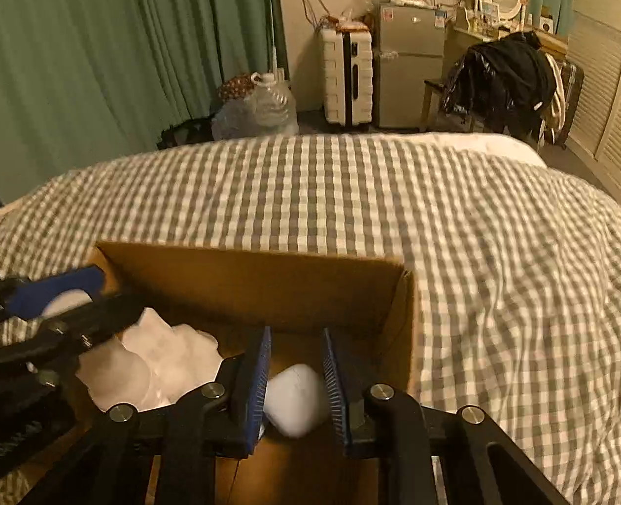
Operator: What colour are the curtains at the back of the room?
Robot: The curtains are green.
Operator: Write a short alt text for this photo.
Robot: Robot grippers reach into an open cardboard box on a bed with a checked cover.
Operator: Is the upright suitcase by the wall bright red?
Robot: No, it's white or cream.
Operator: Tell me the distance from the camera to the open cardboard box @ (257, 269). Measure in centimetres. Roughly is fine. Return JSON.
Robot: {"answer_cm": 17}
